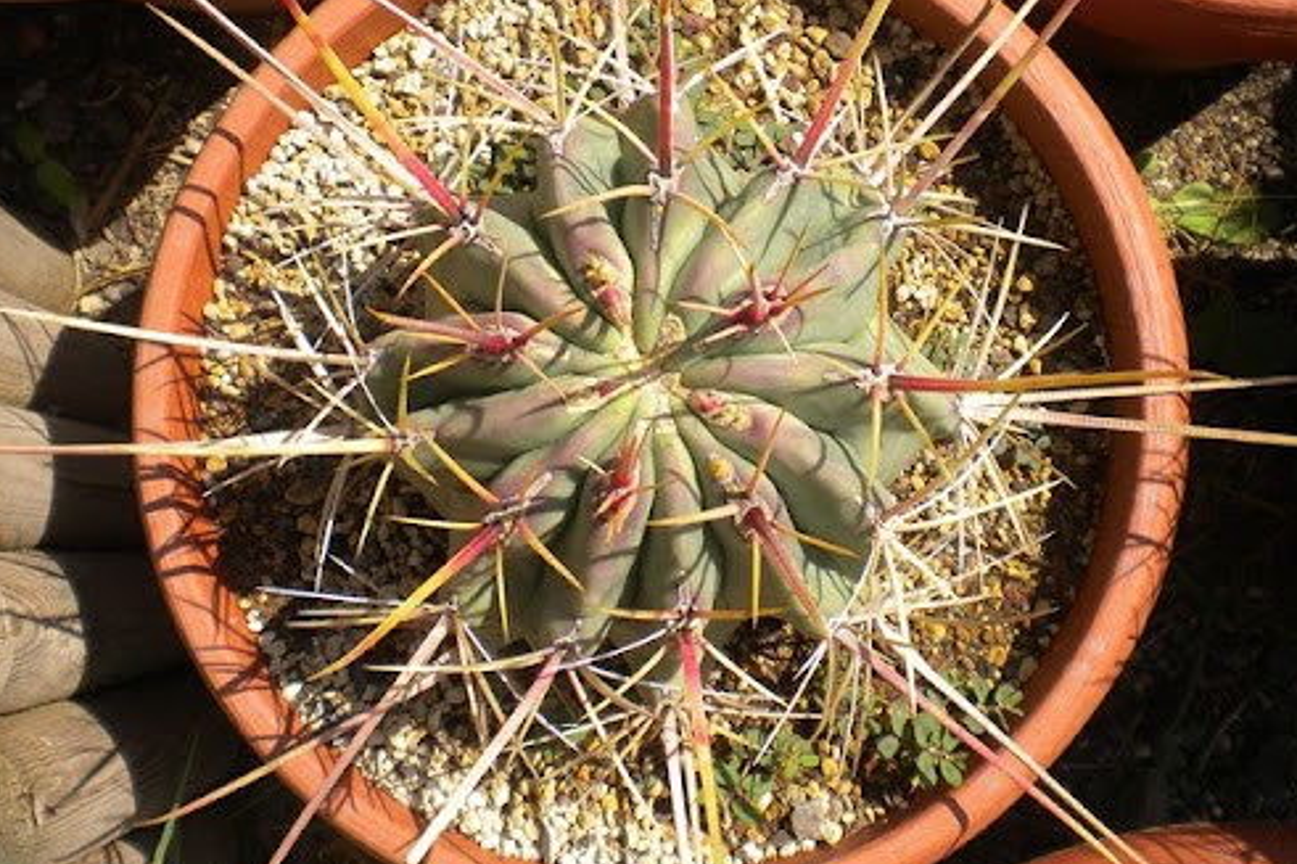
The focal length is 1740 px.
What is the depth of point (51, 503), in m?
0.58
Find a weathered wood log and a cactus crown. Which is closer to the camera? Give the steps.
Weathered wood log: at (72, 778), depth ≈ 55.4 cm
Cactus crown: at (659, 387), depth ≈ 44.8 cm
Depths: 44.8 < 55.4
Closer to the camera: cactus crown
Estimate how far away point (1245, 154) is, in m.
0.69
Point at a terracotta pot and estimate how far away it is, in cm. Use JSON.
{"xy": [1126, 334], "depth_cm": 54.7}
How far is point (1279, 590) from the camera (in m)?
0.68
